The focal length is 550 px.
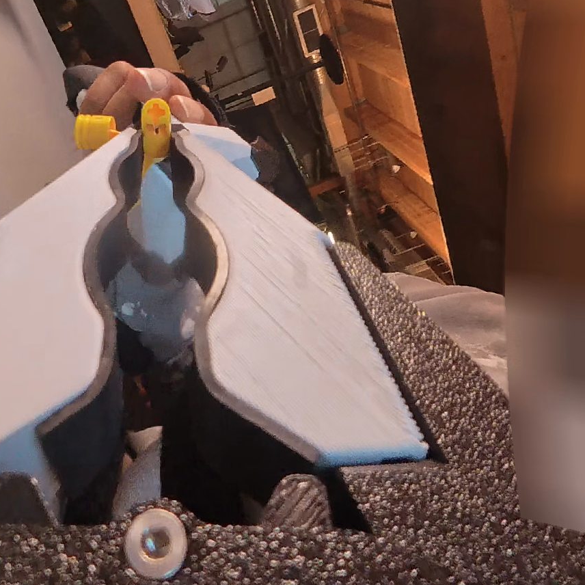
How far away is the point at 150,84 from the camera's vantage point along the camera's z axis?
9.16 inches

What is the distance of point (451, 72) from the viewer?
4.298 meters

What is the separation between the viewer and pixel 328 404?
0.249ft

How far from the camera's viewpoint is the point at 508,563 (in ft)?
0.218

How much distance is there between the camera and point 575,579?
0.219ft
